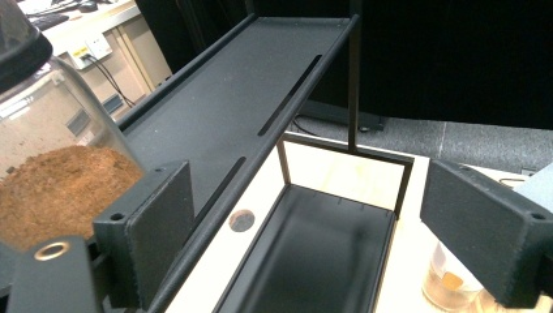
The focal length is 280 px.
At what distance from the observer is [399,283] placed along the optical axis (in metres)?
0.37

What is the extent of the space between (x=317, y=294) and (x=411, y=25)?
2.698 feet

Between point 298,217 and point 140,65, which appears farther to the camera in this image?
point 140,65

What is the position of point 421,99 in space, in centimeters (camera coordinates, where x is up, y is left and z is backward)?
(19.9, -50.6, -98.3)

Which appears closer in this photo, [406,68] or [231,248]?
[231,248]

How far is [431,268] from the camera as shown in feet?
1.06

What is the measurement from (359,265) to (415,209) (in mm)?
134

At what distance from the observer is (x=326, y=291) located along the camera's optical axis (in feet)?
1.21

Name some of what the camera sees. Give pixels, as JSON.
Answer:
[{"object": "steel-lidded jar", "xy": [51, 175]}]

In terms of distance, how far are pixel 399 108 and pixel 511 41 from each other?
35.6 cm

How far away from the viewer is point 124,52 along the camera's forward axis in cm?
130.3

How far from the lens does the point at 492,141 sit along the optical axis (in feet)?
4.04

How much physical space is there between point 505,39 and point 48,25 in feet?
5.01

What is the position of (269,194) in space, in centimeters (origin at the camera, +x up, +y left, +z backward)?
(-6.8, 1.3, -50.4)

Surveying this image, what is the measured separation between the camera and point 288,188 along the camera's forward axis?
500 mm

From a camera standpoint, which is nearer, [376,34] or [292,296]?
[292,296]

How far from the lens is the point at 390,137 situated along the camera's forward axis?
1353mm

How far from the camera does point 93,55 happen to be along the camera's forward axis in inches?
45.39
